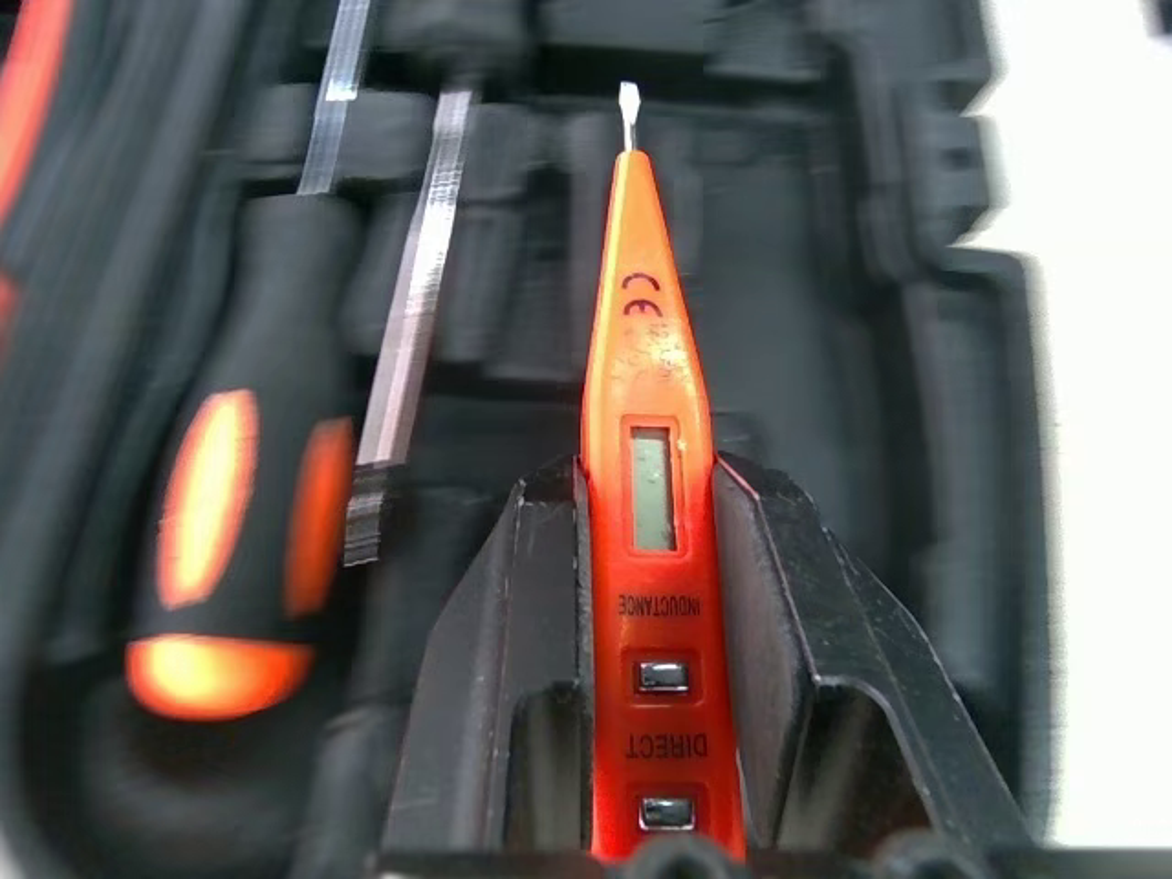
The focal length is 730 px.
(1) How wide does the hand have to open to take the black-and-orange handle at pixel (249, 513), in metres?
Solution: Looks like 0.03 metres.
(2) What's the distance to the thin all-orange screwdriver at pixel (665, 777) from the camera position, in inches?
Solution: About 3 inches from the camera.
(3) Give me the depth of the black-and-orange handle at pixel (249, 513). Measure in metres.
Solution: I'd say 0.10 metres.
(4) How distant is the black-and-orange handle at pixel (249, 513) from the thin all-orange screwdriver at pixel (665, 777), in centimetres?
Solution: Roughly 7 centimetres in a straight line.
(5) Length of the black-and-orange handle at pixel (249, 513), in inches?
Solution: I'd say 3 inches.
